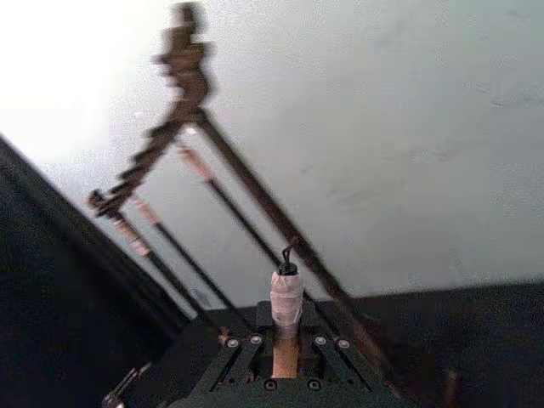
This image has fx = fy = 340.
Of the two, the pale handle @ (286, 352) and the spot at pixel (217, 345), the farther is the spot at pixel (217, 345).
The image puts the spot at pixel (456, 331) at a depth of 35.3 cm.
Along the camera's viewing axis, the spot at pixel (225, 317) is 82.9 cm out.
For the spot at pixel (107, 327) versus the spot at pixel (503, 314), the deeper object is the spot at pixel (107, 327).
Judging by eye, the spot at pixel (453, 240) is 37.2 cm from the camera.
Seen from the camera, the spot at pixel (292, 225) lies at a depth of 23.0 cm.
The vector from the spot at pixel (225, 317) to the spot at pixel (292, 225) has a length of 66.8 cm.
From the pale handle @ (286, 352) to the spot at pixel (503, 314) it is 29.6 cm.
